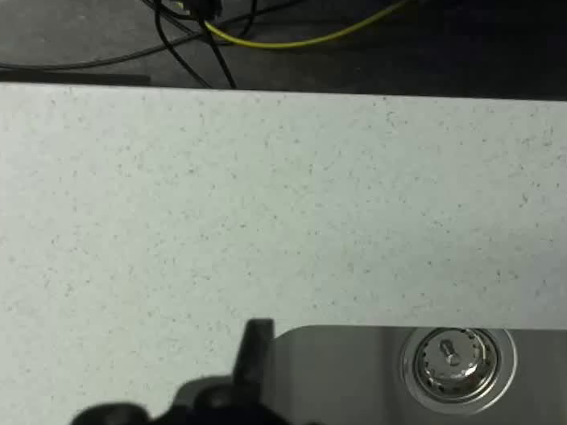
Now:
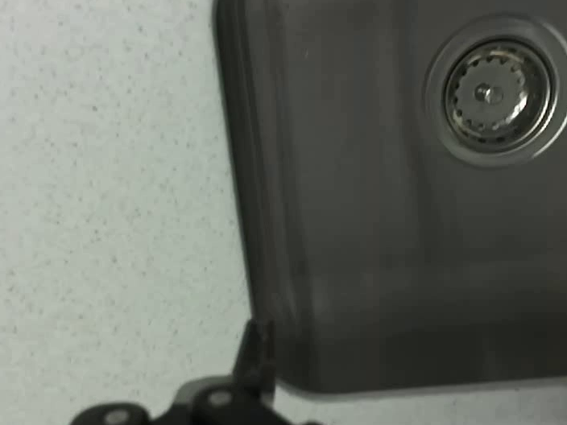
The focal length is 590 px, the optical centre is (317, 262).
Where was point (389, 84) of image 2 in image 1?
[374, 349]
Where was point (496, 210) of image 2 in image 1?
out of view
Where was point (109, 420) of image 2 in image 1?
on the gripper
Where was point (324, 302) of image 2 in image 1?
out of view
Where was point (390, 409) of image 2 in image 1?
out of view
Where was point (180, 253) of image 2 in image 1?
out of view
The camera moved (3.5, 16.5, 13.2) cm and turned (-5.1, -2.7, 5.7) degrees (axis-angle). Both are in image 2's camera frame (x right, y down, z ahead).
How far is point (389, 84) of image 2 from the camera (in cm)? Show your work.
Match in image 1: (374, 349)
Lens distortion: small
Without the rotation = (374, 349) rotated by (5.1, 2.7, -5.7) degrees = (407, 289)
Disparity in y = 289 - 84 = 205 px
Pixels from centre = 289 - 262 = 27 px
Depth = (focal length * move down - pixels from centre * move ahead) / disparity = (590 * 16.5 - 27 * 13.2) / 205 = (9735 - 356.4) / 205 = 9378.6 / 205 = 45.7 cm
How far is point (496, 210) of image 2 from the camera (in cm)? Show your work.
Match in image 1: out of view, so can't triangulate
Estimated depth: about 49.5 cm
